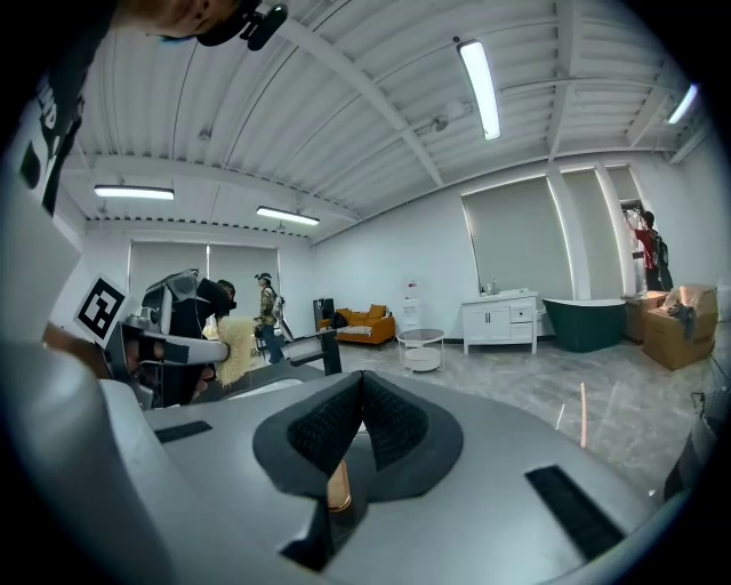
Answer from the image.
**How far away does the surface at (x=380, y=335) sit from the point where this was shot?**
3.04 metres from the camera.

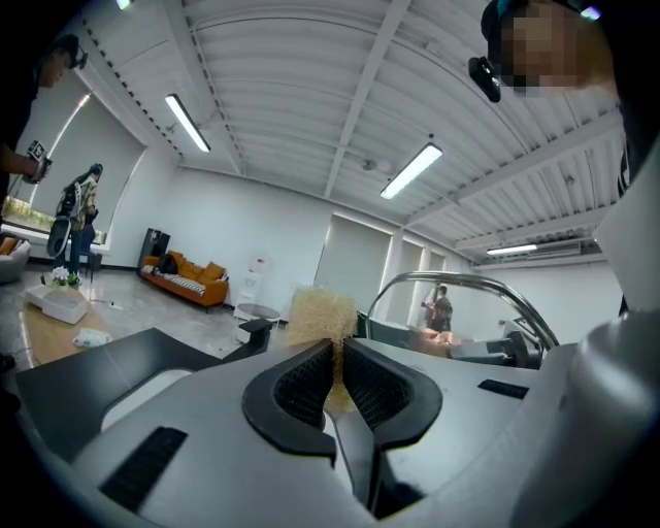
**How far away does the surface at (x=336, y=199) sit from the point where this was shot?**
3.11 metres from the camera.

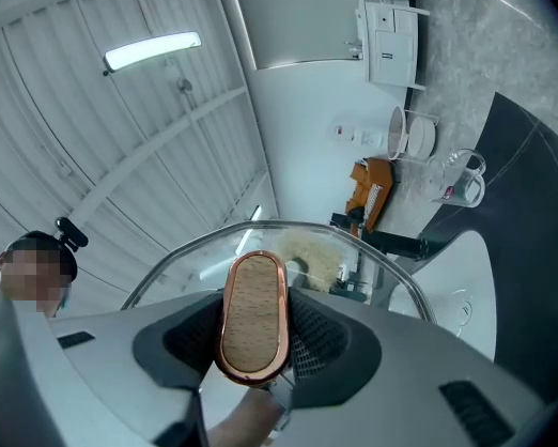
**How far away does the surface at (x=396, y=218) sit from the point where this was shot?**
2.33 metres from the camera.

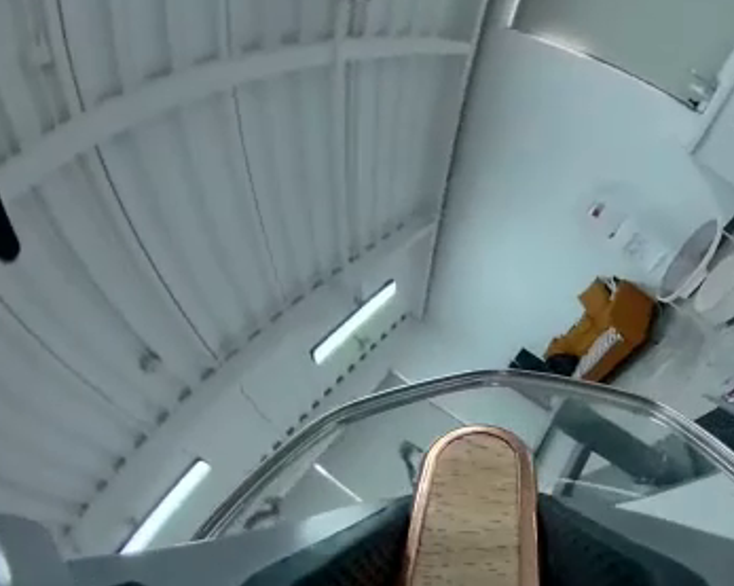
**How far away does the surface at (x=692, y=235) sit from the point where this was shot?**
1.33 metres from the camera.

